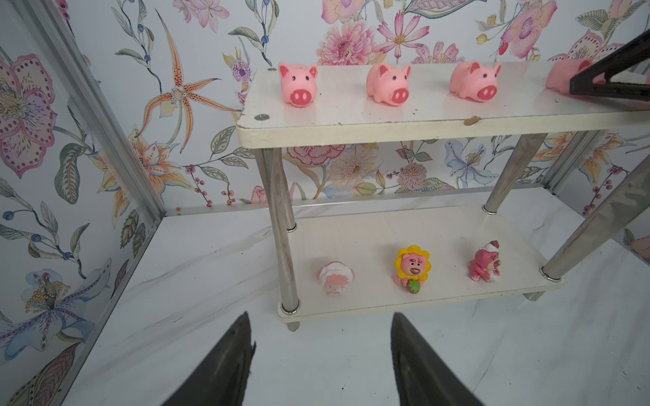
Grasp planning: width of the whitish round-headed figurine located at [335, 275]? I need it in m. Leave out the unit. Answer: 0.049
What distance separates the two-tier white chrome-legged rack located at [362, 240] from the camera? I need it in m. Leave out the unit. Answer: 0.456
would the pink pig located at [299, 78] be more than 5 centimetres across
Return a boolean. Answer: false
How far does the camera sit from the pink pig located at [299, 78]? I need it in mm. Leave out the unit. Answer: 186
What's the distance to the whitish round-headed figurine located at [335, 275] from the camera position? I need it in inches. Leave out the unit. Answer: 13.3
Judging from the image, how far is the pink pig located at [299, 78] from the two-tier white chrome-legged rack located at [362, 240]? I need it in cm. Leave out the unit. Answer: 33.5
